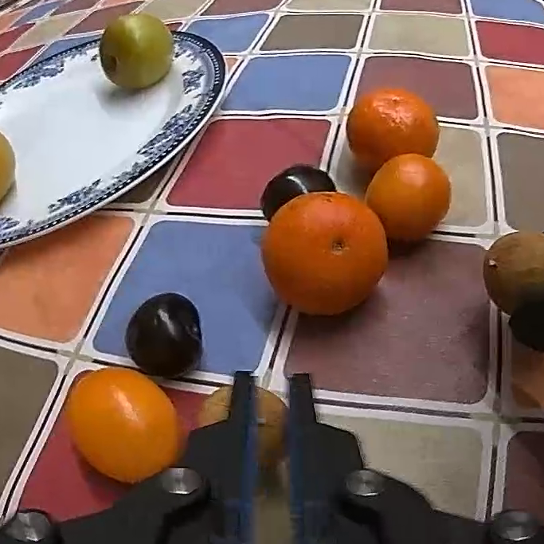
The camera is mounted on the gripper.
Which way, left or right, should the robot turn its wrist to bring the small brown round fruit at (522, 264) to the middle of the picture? right
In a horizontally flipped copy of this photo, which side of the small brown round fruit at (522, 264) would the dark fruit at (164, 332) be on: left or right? right
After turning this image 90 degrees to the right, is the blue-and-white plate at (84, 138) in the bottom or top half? top
